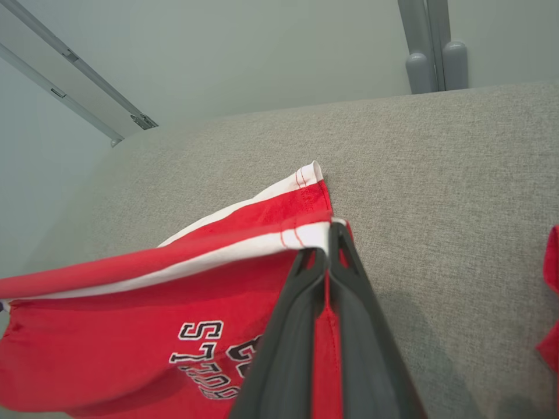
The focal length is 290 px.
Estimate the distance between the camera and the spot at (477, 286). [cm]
About 14.4 cm
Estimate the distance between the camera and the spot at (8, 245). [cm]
About 74.2 cm
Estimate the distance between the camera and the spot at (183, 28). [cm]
About 59.5 cm
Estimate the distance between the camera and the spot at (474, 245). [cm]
About 15.5 cm
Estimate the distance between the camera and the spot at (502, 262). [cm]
About 14.3 cm
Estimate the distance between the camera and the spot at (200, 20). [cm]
About 56.2 cm
